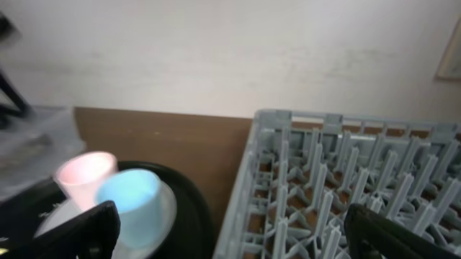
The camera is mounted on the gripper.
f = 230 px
Operator: If the pink cup @ column 83, row 173 were removed, would the number of items to the left of the gripper, from the camera's view, go down?
[1] no [2] yes
Robot: 2
Operator: After spinning the image half a turn, is the blue cup @ column 132, row 188 on the left-hand side?
[1] no [2] yes
Robot: 1
Operator: After mirroring the image left-to-right, on which side of the gripper, right or left, would the pink cup @ column 83, row 173 sit?
[1] left [2] right
Robot: 2
Operator: Which side of the photo is the blue cup @ column 132, row 188 on, left or right?
[1] left [2] right
Robot: 1
